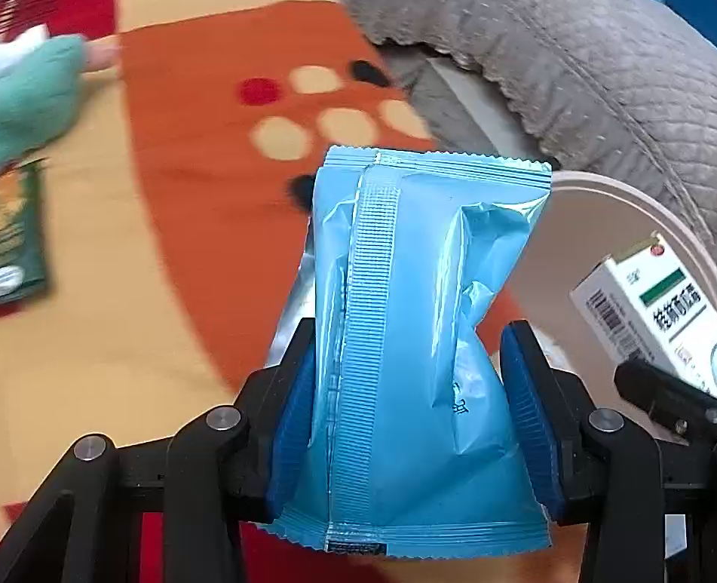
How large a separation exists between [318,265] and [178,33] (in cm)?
29.3

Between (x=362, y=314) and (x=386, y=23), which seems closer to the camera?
(x=362, y=314)

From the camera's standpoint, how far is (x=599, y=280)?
163 mm

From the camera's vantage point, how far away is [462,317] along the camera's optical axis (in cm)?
11.0

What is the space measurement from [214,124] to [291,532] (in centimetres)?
23.0

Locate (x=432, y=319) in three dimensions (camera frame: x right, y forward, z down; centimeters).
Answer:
(1.7, 10.7, 0.7)

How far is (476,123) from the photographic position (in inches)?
40.17

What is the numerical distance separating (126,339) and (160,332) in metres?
0.017

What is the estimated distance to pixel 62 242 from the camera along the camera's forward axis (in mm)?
207

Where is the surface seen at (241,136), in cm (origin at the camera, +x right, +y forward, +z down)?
(-6.9, 25.2, -8.7)

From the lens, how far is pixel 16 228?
7.65 inches

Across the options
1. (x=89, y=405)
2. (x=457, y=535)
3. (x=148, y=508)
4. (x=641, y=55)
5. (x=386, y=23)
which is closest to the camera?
(x=148, y=508)

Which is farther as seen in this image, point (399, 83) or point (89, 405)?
point (399, 83)

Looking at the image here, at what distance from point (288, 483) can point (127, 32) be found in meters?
0.366

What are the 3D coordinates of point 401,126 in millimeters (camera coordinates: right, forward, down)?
(25, 270, -100)

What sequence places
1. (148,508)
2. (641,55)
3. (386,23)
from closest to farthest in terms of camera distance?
(148,508)
(641,55)
(386,23)

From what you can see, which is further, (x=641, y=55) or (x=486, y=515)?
(x=641, y=55)

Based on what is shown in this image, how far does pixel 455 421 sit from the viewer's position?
102 mm

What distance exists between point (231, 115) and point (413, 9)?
0.947 m

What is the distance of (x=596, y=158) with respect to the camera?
28.87 inches

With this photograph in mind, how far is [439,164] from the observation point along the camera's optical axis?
12.1 centimetres

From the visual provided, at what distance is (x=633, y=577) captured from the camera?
0.046m

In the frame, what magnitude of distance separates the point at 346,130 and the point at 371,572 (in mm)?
229
